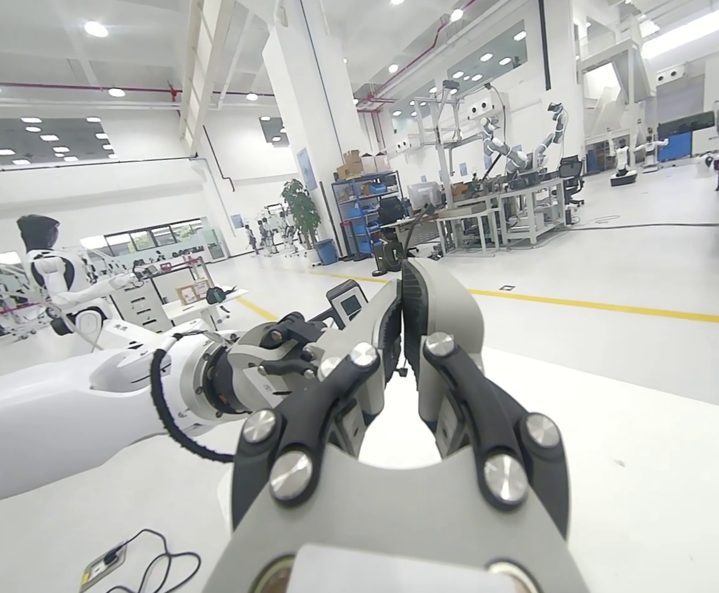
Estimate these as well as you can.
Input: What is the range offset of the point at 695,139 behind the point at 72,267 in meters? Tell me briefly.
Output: About 1.85 m.
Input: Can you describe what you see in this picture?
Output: A closed two-fingered gripper and a white robot arm are in the foreground of a large white robotics workshop, with other robots, workbenches, shelves and a plant in the background.
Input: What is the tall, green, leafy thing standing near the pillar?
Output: A potted plant
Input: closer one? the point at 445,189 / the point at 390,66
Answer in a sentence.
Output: It's the point at 445,189.
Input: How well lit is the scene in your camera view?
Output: It is brightly lit, with some white surfaces looking washed out.
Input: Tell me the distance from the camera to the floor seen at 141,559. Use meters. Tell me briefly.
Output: Somewhere near 1.26 m.
